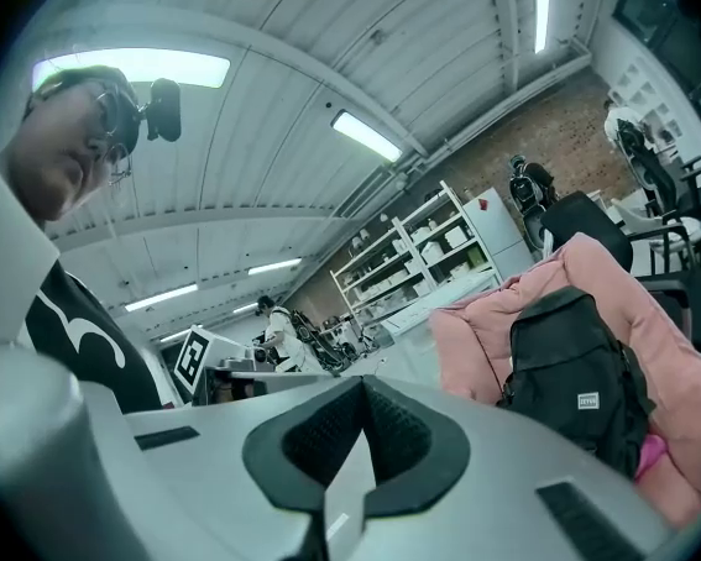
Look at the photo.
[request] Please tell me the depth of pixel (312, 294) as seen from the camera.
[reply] Around 18.9 feet.
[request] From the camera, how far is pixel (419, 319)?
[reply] Its depth is about 3.3 feet.
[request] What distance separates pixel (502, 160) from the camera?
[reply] I'd say 7.5 feet.
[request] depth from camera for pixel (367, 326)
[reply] Somewhere near 13.4 feet.
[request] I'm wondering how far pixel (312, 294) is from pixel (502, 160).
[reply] I get 18.7 feet.
